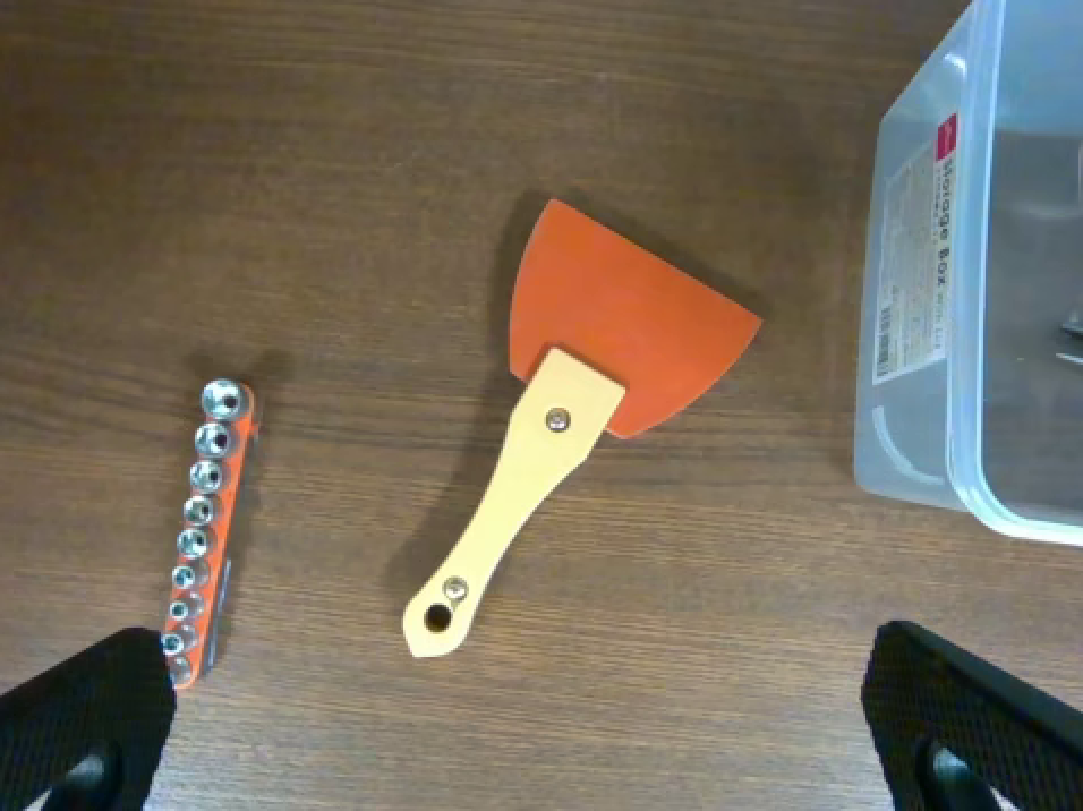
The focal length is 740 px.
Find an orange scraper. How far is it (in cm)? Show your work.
Pixel: (628, 336)
Opposite edges: (428, 655), (657, 258)
Size in the image = √((657 − 428)² + (655 − 258)²) = 458 px
True size ≈ 17.8 cm
Depth = focal length × true size ÷ size in the image = 740 × 17.8 ÷ 458 = 28.8 cm
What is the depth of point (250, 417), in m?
0.294
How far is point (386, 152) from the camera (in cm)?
31.6
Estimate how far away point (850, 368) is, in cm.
30.2
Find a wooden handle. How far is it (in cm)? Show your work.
Pixel: (563, 411)
Opposite edges: (416, 656), (589, 368)
Size in the image = √((589 − 416)² + (656 − 368)²) = 336 px
True size ≈ 12.8 cm
Depth = focal length × true size ÷ size in the image = 740 × 12.8 ÷ 336 = 28.2 cm
